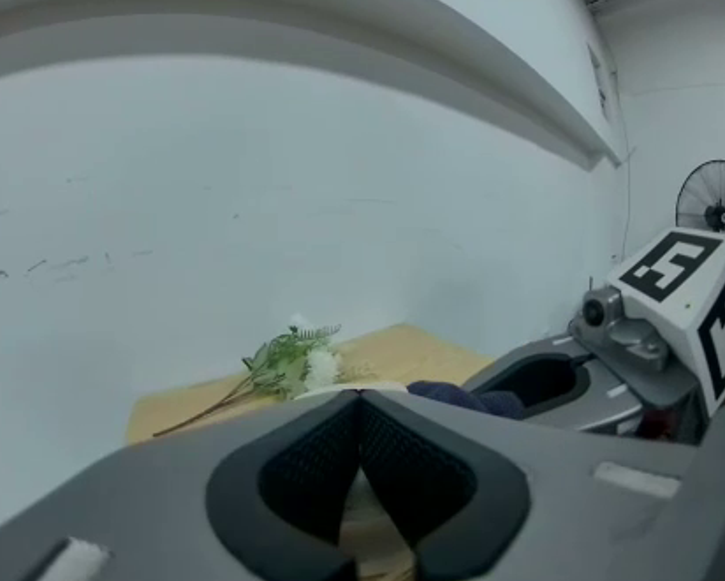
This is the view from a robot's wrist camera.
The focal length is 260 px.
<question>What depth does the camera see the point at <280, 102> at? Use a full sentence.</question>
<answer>Along the camera's viewing axis, the point at <280, 102> is 41.2 cm out.</answer>
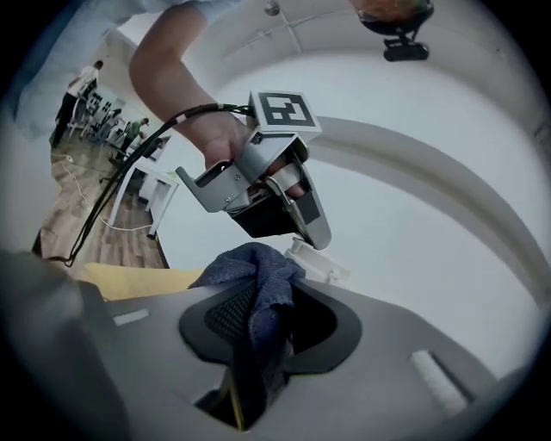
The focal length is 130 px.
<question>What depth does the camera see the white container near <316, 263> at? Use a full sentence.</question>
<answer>Along the camera's viewing axis, the white container near <316, 263> is 13.5 cm out.</answer>
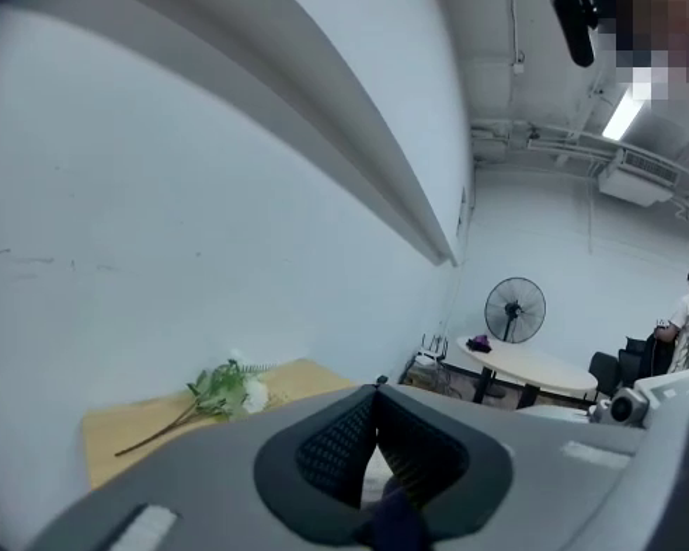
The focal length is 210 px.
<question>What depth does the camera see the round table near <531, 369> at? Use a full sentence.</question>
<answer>Along the camera's viewing axis, the round table near <531, 369> is 79.4 cm out.</answer>
